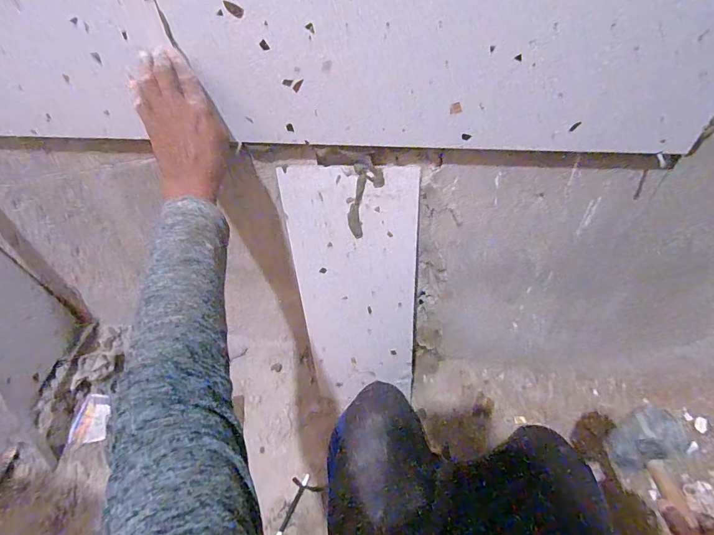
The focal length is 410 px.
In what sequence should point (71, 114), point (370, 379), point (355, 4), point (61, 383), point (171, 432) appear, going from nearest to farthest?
point (171, 432), point (355, 4), point (71, 114), point (370, 379), point (61, 383)

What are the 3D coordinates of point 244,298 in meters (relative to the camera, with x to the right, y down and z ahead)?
(-0.296, 0.082, 1.080)

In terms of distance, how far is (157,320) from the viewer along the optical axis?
339 mm

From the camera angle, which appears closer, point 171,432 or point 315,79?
point 171,432

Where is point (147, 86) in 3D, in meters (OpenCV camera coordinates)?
(-0.225, -0.194, 0.442)

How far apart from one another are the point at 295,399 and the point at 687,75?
92.4 cm

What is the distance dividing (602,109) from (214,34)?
0.441 metres

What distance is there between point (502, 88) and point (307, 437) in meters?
0.816

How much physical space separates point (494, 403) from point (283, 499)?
0.525 m

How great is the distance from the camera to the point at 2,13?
0.469 metres

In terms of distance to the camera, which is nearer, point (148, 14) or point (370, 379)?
point (148, 14)

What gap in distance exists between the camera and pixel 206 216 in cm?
43.0

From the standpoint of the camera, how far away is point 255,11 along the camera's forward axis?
42.8cm

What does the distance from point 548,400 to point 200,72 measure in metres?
0.966

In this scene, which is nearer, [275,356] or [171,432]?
[171,432]

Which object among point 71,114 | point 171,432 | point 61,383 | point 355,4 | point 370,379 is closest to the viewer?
point 171,432

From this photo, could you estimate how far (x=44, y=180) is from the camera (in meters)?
0.716

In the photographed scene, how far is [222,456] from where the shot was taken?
10.60 inches

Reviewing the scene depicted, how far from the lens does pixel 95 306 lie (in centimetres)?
100.4

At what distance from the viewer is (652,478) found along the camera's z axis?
0.584 m

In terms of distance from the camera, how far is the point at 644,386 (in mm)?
936

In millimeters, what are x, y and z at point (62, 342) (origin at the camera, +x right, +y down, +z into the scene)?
(-759, 193, 1062)

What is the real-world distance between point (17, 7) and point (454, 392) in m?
1.002
